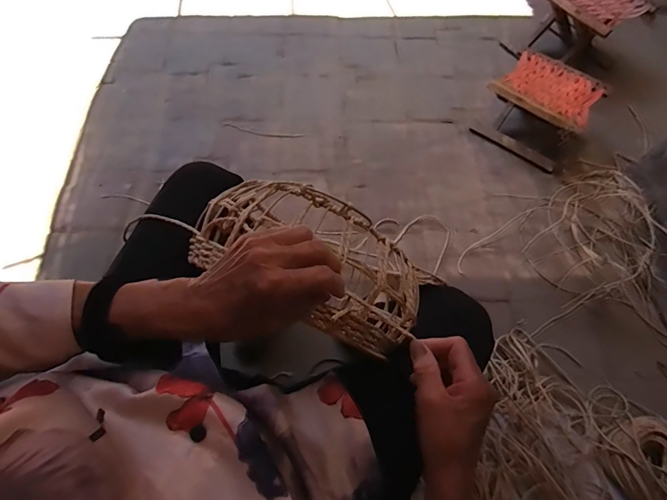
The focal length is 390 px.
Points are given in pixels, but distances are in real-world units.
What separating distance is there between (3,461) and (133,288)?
14.0 cm

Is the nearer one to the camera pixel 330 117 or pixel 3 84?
pixel 330 117

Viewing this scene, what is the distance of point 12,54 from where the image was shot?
1490mm

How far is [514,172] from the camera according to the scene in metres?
1.219

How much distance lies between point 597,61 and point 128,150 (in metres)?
1.679

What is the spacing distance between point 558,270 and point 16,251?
191.3 centimetres

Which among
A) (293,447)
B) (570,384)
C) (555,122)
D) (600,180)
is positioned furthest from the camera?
(600,180)

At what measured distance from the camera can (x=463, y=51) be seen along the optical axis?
4.751ft

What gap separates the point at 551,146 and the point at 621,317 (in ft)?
1.977

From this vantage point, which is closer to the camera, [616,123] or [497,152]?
[497,152]

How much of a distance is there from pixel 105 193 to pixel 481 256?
3.525 feet

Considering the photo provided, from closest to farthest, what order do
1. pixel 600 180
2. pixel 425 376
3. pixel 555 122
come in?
pixel 425 376
pixel 555 122
pixel 600 180

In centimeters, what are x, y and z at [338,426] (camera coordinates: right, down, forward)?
(0.6, 18.6, 41.5)

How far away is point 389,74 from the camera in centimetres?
138.7

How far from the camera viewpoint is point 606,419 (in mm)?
901

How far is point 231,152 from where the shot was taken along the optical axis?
113.9 centimetres

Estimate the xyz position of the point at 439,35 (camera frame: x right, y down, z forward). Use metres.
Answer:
(0.406, -0.824, 1.508)

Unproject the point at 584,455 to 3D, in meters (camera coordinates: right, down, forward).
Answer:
(0.549, 0.448, 0.858)

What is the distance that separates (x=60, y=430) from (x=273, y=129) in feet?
3.671

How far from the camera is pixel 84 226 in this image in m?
1.085

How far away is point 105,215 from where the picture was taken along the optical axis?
3.618ft

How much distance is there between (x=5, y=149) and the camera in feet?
4.866

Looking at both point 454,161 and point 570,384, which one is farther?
point 454,161
